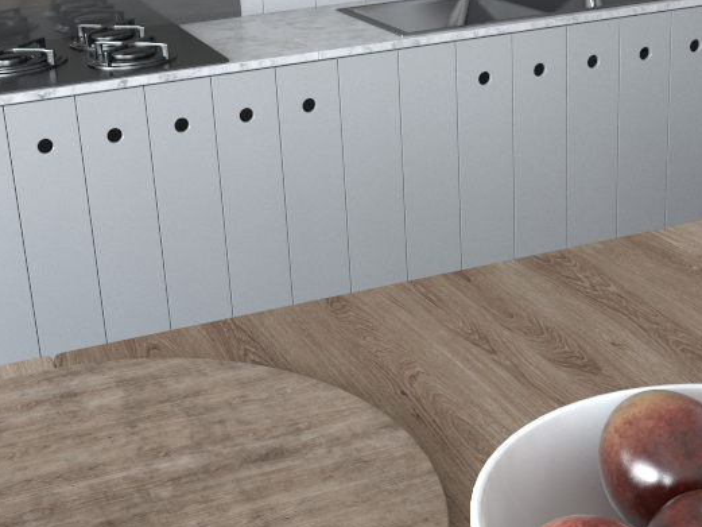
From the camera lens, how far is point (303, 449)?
3.48ft

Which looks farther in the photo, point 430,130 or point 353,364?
point 430,130

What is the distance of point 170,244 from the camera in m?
2.75

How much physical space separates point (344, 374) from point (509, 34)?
6.01 ft

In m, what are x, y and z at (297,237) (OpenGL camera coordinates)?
(-0.13, 0.06, -2.86)

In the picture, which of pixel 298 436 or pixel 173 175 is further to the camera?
pixel 173 175

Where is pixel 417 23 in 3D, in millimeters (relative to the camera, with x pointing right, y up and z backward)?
(181, 666, -3276)

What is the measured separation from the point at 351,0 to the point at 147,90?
0.91m

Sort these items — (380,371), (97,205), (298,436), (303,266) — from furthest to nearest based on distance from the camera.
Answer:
1. (303,266)
2. (97,205)
3. (380,371)
4. (298,436)

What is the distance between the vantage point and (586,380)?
1.19 m

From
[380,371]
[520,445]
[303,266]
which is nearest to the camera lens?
[520,445]

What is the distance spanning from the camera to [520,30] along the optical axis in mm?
2896

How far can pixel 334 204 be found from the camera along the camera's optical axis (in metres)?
2.87

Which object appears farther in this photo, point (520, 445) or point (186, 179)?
point (186, 179)

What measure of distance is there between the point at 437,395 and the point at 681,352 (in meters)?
0.26

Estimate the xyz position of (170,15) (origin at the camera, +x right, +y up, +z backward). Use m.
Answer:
(-0.48, 0.66, -3.14)

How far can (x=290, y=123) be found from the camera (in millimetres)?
2756

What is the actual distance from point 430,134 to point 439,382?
1.76 meters

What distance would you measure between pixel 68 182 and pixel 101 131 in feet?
0.45

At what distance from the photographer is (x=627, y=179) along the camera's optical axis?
316 centimetres

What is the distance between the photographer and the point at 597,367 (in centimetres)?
122

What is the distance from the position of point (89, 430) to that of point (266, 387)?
0.17 metres

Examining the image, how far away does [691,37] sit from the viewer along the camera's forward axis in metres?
3.09
